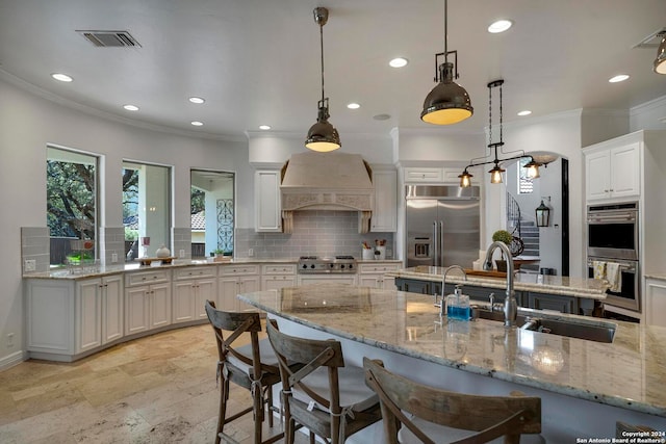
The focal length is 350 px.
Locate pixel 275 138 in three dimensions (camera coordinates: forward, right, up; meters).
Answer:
(5.71, -0.95, 1.37)

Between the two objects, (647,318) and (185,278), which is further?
(185,278)

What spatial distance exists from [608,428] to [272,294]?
1951 millimetres

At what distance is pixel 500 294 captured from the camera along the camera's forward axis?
10.5 ft

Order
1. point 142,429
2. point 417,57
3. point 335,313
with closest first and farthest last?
1. point 335,313
2. point 142,429
3. point 417,57

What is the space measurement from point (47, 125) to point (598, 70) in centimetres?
602

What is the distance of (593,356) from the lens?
1309 millimetres

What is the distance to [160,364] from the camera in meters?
3.71

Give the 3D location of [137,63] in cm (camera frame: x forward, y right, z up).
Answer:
(325, -183, 148)

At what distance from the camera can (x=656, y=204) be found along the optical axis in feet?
12.6

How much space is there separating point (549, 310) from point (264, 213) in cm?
417

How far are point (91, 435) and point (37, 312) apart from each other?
2.06 metres

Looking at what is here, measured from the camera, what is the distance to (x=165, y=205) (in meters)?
5.62

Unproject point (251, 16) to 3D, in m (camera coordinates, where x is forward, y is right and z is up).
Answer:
(2.55, -0.60, 1.51)

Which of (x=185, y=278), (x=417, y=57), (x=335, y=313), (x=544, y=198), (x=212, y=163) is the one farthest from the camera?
(x=544, y=198)

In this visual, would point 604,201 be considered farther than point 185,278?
No

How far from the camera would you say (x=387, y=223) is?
5812 mm

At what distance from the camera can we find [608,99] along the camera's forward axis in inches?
164

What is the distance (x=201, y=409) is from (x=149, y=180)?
3.88 m

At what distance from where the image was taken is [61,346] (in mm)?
3707

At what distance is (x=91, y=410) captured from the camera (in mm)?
2773

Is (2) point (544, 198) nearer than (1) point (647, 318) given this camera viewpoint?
No

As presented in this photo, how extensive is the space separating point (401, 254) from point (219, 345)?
3.96 metres
